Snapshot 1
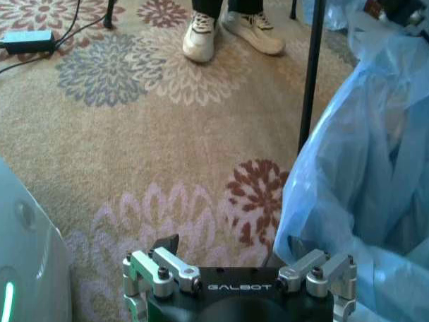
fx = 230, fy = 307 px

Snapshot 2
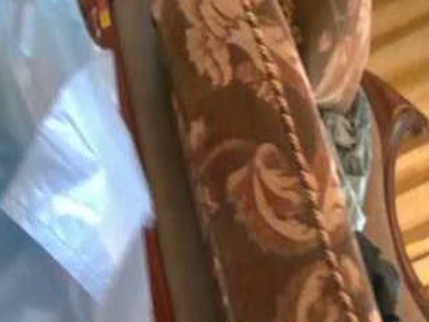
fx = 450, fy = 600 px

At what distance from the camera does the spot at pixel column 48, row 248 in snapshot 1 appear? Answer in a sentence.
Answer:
The spot at pixel column 48, row 248 in snapshot 1 sits about 31.6 centimetres away.
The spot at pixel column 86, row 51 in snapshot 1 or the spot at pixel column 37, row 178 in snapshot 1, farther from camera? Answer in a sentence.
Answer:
The more distant is the spot at pixel column 86, row 51 in snapshot 1.
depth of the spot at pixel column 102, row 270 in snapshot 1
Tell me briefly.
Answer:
Maybe 43.1 centimetres.
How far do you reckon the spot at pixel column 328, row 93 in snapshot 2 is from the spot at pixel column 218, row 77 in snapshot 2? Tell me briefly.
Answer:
Roughly 54.9 centimetres.
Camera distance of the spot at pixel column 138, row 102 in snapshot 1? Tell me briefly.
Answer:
69.0 centimetres, roughly.
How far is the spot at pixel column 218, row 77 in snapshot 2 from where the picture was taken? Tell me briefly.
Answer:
Roughly 71.9 centimetres from the viewpoint.
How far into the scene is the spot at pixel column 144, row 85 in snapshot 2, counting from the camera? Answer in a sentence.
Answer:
It's about 82.2 centimetres away.
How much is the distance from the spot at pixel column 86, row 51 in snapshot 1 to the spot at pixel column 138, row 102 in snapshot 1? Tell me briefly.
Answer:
roughly 28.3 centimetres
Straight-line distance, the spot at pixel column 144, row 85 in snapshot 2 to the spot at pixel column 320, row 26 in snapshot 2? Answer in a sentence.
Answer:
They're about 36.0 centimetres apart.
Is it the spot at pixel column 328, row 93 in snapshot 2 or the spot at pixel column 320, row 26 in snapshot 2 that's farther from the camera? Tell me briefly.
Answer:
the spot at pixel column 328, row 93 in snapshot 2
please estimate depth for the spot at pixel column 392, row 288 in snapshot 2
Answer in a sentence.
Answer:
Its depth is about 109.4 centimetres.
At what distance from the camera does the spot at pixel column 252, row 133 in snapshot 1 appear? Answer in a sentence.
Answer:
The depth is 67.6 centimetres.
